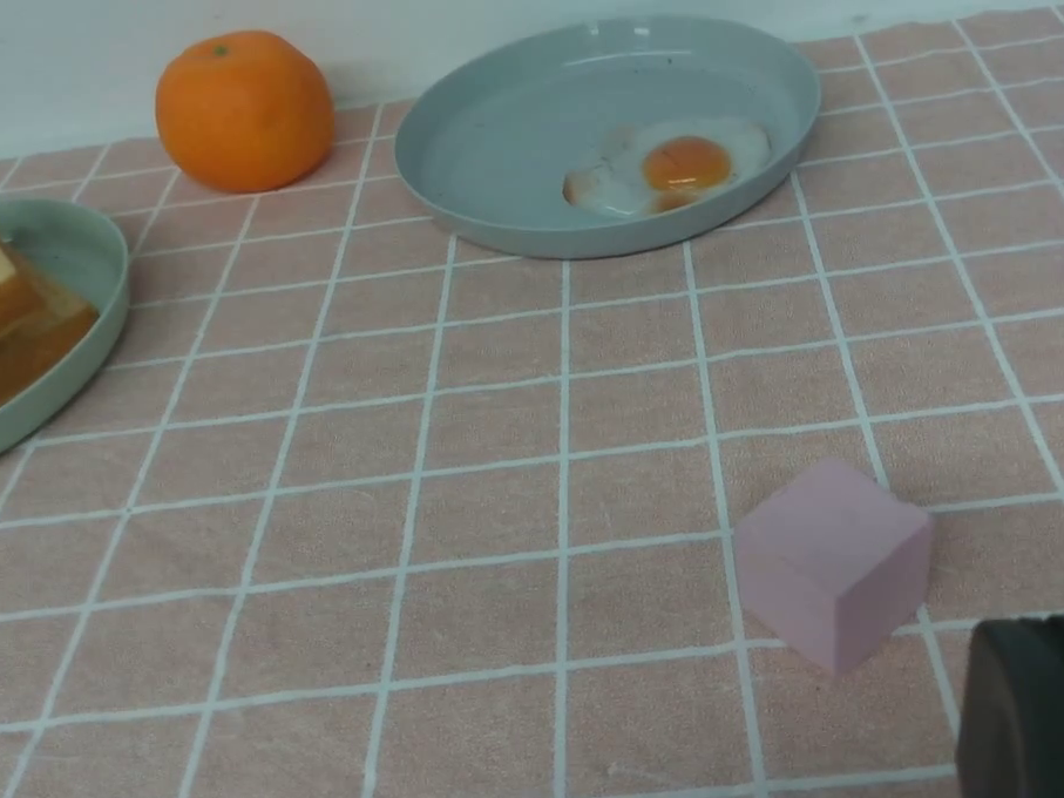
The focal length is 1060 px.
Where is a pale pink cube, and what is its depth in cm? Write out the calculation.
Position in the image: (834, 541)
Edge pixels: (759, 505), (909, 617)
Size in the image = sqrt((909 - 759)**2 + (617 - 505)**2) = 187 px
Physical size ~ 4.9 cm
Depth = focal length * physical size / size in the image = 1060 * 4.9 / 187 = 27.8 cm
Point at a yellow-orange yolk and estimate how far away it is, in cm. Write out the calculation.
Position in the image: (688, 166)
Edge pixels: (642, 166), (730, 160)
Size in the image = sqrt((730 - 642)**2 + (166 - 160)**2) = 88 px
Physical size ~ 3.7 cm
Depth = focal length * physical size / size in the image = 1060 * 3.7 / 88 = 44.6 cm
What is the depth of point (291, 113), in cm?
47.1
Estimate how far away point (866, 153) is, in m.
0.45
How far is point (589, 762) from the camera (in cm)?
26.1
